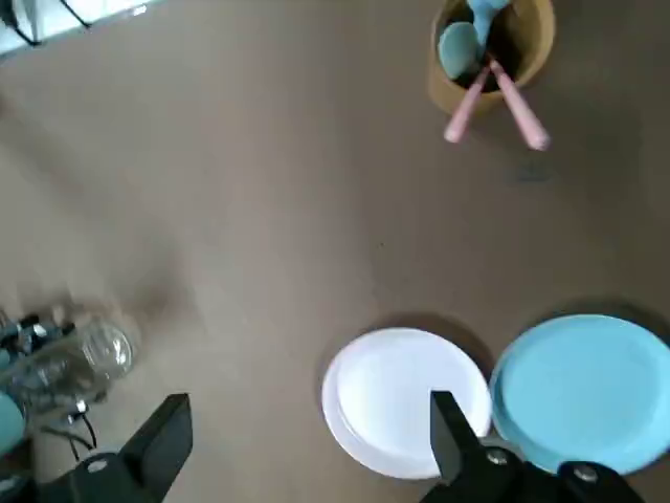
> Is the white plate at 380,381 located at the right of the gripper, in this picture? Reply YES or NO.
YES
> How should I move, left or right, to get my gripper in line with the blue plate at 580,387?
Right.
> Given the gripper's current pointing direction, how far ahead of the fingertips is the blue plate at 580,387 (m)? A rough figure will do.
The blue plate at 580,387 is 0.26 m ahead.
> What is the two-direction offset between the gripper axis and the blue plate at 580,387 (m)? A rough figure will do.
You'd move 0.26 m right and 0.12 m down.
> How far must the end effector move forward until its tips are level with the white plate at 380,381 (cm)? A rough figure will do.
Approx. 30 cm.
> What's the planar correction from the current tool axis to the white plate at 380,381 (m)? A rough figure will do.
Go 0.06 m right and 0.13 m down.
